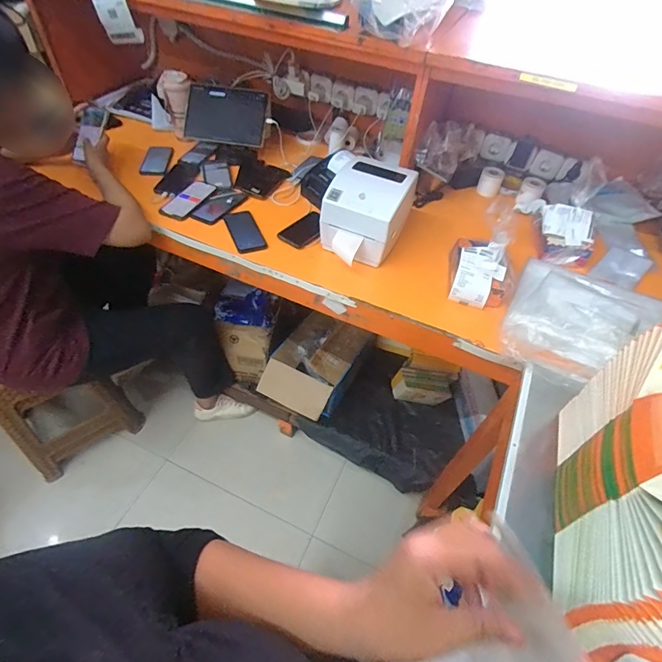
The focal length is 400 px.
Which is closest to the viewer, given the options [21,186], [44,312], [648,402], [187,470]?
[648,402]

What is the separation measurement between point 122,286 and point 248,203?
0.48m

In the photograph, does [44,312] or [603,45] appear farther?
[603,45]

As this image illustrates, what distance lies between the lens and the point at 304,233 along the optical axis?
3.360ft

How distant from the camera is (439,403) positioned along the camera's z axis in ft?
4.67

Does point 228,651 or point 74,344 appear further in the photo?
point 74,344

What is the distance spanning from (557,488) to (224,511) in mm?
1120

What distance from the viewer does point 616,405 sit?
0.53 metres

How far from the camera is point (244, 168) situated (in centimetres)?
118.9

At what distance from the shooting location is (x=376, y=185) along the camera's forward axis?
2.960ft

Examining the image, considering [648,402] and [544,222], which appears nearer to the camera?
[648,402]

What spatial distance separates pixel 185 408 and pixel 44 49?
1.32 metres

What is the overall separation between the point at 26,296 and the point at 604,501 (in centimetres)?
115.8

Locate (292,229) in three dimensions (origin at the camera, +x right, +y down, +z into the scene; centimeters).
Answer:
(-10.0, -26.3, 102.7)

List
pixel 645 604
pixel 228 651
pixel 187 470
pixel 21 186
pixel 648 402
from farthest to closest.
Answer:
pixel 187 470 > pixel 21 186 > pixel 648 402 > pixel 645 604 > pixel 228 651

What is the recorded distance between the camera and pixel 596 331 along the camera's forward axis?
30.77 inches

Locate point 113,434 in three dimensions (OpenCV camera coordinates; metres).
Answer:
(-0.772, 0.366, 1.412)

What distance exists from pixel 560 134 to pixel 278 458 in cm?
142.3

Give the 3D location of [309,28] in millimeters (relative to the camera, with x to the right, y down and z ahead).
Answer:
(-50, -708, 933)

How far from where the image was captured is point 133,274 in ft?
3.96

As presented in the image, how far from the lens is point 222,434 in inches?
59.41

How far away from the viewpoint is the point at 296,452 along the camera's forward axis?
4.908 feet

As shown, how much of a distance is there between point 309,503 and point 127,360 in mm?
812
